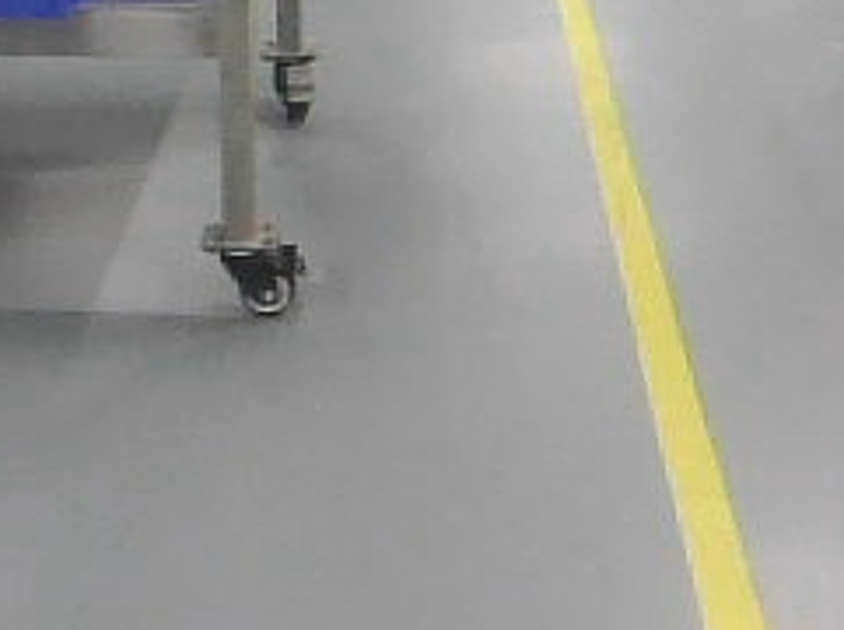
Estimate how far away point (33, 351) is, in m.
2.093
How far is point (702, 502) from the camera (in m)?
1.742
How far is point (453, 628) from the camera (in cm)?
156.8
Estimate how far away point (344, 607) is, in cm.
163.6
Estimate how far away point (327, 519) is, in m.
1.762
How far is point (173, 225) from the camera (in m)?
2.444
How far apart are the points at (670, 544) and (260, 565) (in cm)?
39.9
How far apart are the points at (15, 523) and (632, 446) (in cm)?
66.5
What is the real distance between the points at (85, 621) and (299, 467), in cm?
33.3
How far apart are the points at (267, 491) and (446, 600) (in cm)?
26.9
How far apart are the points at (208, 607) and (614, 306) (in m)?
0.811
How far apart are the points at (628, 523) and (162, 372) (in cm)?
60.6
